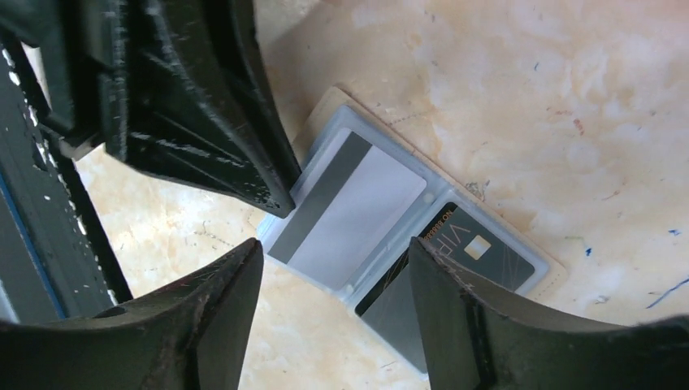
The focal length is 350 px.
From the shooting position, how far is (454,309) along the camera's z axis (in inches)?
3.57

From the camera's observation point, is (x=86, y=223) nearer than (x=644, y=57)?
No

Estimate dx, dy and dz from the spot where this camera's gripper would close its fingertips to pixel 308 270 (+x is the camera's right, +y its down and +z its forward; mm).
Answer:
(-18, 23, 59)

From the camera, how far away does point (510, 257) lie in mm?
174

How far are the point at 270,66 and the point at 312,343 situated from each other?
0.18 meters

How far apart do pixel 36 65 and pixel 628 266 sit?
1.342 ft

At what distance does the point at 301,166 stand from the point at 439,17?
108 mm

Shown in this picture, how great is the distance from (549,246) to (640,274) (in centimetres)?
4.2

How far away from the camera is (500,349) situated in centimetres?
6.5

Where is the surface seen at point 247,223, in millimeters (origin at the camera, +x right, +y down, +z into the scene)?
(-64, 17, 231)

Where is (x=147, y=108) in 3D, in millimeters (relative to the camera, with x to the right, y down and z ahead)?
(-83, -37, 146)

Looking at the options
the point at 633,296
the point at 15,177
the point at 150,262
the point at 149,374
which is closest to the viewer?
the point at 149,374

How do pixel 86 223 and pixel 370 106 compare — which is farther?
pixel 86 223

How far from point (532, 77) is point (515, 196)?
5.9cm

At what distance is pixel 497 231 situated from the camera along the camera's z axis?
0.572 feet

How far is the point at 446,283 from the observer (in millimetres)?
98

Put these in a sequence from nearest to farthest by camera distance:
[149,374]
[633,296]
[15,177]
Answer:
[149,374] < [633,296] < [15,177]

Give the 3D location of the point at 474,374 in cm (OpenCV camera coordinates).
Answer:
(2.9, 3.9, 7.8)

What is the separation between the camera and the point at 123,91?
0.418 feet

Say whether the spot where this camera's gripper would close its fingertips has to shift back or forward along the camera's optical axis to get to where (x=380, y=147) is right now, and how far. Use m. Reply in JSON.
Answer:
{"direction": "forward", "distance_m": 0.032}

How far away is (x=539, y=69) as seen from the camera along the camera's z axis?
16.7 cm

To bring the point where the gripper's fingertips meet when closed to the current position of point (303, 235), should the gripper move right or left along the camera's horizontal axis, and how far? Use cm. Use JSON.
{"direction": "left", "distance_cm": 1.9}

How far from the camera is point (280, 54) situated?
0.20 metres

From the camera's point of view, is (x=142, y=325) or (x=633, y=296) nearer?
(x=142, y=325)

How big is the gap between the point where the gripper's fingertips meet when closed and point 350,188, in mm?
46

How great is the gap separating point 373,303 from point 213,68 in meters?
0.14

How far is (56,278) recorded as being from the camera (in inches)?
11.55
